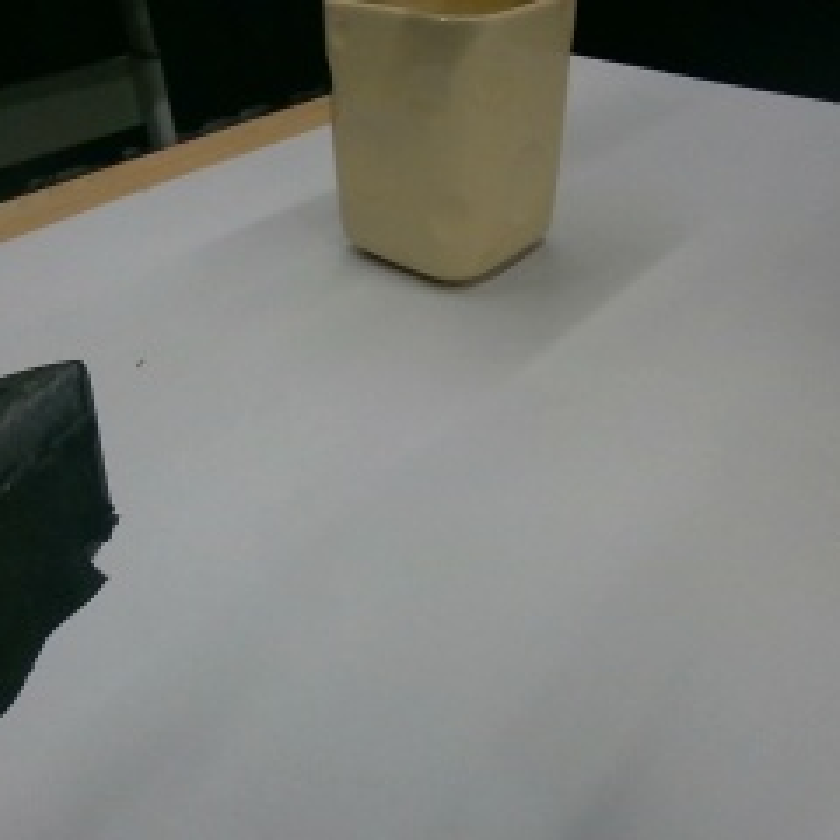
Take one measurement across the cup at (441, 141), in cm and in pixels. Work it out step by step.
True size ≈ 9.6 cm
Edges: (334, 141), (558, 141)
Size in pixels = 558 - 334 = 224 px
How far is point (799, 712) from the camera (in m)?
0.182
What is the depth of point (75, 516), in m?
0.079
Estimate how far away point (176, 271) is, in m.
0.356
